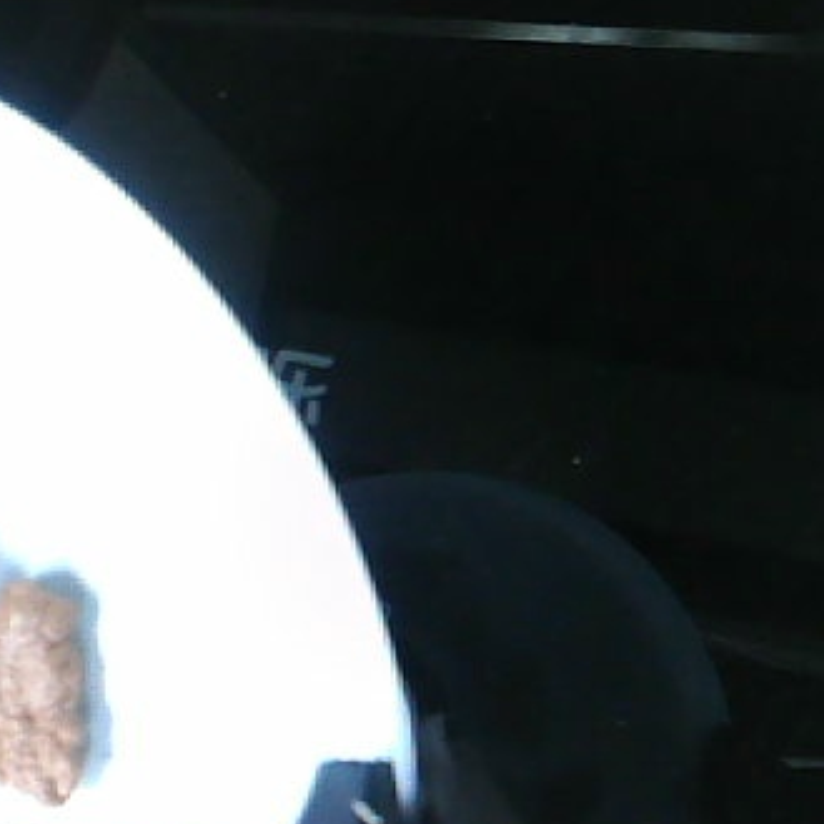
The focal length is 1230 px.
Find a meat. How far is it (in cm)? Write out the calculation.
Location: (21, 702)
Edge pixels: (21, 582), (21, 790)
Apparent size = 790 - 582 = 208 px
True size ≈ 2.4 cm
Depth = focal length · true size / apparent size = 1230 · 2.4 / 208 = 14.2 cm
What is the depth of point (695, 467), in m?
0.23
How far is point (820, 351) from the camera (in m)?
0.22
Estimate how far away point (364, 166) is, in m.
0.26
